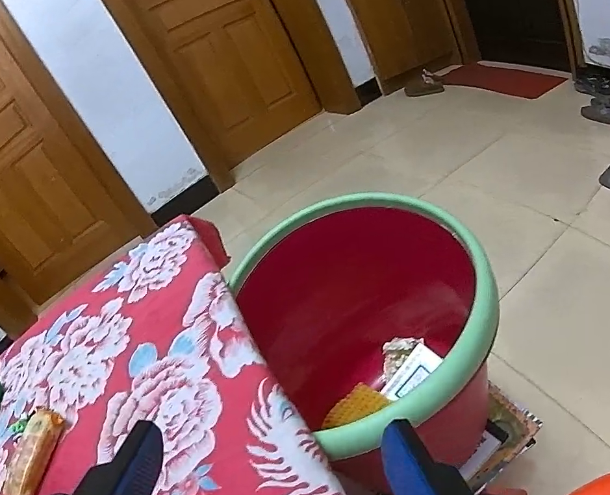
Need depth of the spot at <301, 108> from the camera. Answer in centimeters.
Close to 236.7cm.

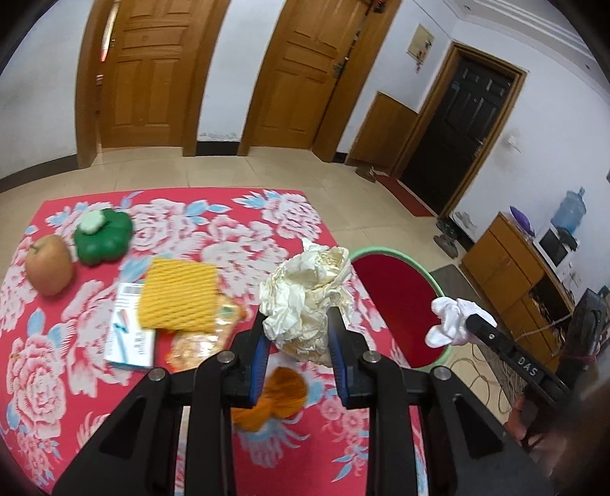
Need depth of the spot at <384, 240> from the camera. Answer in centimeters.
Close to 152.2cm.

